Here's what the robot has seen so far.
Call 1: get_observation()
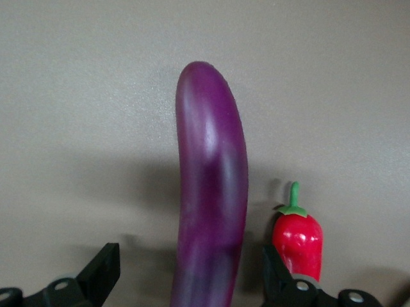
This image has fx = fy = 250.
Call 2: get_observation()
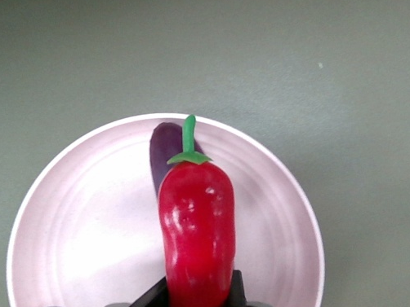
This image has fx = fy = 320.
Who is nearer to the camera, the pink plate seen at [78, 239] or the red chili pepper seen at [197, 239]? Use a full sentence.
Between the pink plate seen at [78, 239] and the red chili pepper seen at [197, 239], the one more in the foreground is the red chili pepper.

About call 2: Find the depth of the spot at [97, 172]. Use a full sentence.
From where the picture was taken, the spot at [97, 172] is about 8.4 inches away.

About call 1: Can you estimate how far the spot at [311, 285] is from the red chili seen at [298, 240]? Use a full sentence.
The estimated distance from the spot at [311, 285] to the red chili seen at [298, 240] is 2.3 inches.

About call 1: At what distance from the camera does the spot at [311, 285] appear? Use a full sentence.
In camera coordinates, the spot at [311, 285] has a depth of 4.1 inches.

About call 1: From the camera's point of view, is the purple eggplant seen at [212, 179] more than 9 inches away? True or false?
false

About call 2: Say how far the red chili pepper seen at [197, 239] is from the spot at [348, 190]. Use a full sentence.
In the real scene, the red chili pepper seen at [197, 239] and the spot at [348, 190] are separated by 5.6 inches, point to point.

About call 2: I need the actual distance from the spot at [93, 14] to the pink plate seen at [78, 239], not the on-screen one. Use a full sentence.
The spot at [93, 14] and the pink plate seen at [78, 239] are 6.1 inches apart.

